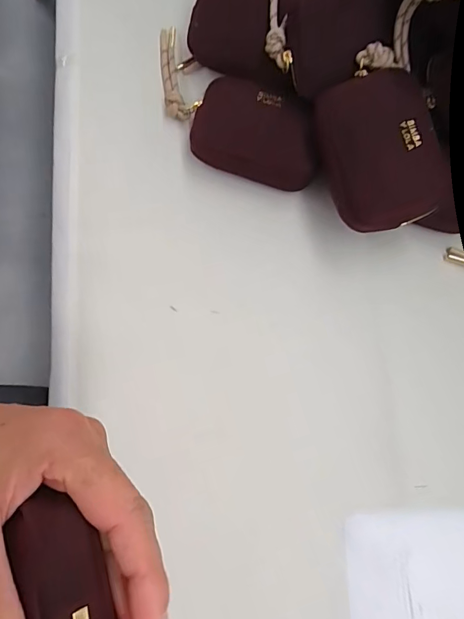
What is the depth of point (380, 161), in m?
0.296
